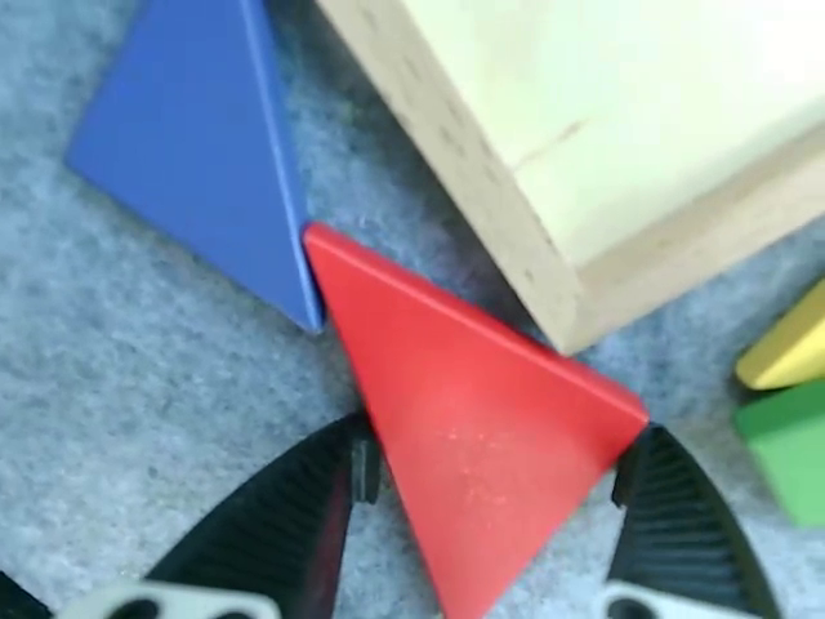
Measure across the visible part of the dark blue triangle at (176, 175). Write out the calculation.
Physical span ~ 2.8 cm
Edges: (105, 190), (292, 153)
Apparent span = sqrt((292 - 105)**2 + (190 - 153)**2) = 191 px
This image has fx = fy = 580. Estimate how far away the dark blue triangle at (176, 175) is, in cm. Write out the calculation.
Depth = focal length * physical span / apparent span = 580 * 2.8 / 191 = 8.5 cm
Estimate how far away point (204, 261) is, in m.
0.099
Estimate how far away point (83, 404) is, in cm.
11.3
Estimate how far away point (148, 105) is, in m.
0.081
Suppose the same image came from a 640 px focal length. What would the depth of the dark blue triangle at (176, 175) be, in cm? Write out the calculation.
Depth = focal length * physical span / apparent span = 640 * 2.8 / 191 = 9.4 cm
